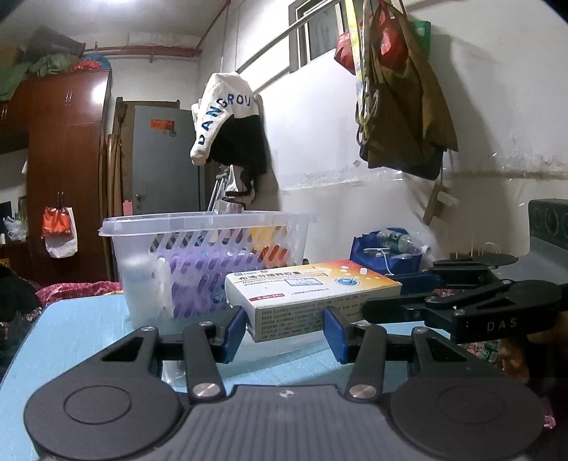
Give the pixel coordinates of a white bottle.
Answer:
(137, 280)

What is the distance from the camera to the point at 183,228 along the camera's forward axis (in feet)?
0.807

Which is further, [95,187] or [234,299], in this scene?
[95,187]

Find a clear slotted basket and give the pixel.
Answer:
(206, 227)

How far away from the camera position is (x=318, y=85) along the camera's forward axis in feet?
3.655

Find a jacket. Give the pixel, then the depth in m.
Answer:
[227,117], 1.287 m

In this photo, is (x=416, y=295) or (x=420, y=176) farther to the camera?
(x=420, y=176)

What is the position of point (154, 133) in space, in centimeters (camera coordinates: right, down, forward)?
(-137.3, -126.1, 235.9)

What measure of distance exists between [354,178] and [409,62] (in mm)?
541

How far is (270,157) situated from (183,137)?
1.618 m

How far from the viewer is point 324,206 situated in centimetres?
119.8

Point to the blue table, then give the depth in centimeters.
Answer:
[82,326], 25.6 centimeters

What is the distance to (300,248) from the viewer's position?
0.372 m

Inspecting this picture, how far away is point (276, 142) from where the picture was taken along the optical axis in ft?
4.760

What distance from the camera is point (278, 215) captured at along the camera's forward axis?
317mm

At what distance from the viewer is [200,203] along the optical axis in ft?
9.258

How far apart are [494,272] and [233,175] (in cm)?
157.5

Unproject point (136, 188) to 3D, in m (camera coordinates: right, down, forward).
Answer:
(-1.513, -0.654, 2.349)

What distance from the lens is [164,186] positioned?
2535mm

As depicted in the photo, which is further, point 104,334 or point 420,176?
point 420,176

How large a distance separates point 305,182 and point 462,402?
4.266 ft
